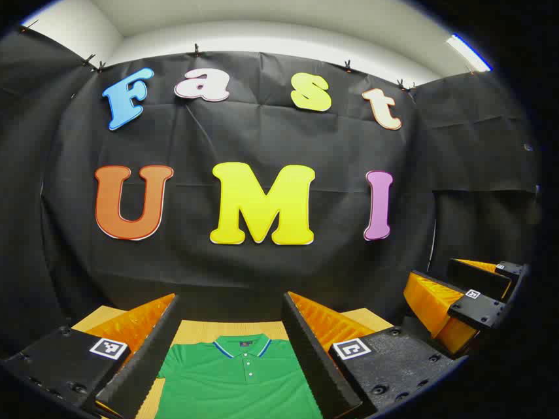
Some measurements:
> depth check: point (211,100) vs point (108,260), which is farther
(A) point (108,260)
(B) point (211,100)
B
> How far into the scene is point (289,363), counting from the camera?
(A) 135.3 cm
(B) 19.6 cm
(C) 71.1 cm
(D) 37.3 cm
D
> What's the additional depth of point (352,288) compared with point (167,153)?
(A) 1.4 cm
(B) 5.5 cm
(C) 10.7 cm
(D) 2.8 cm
C
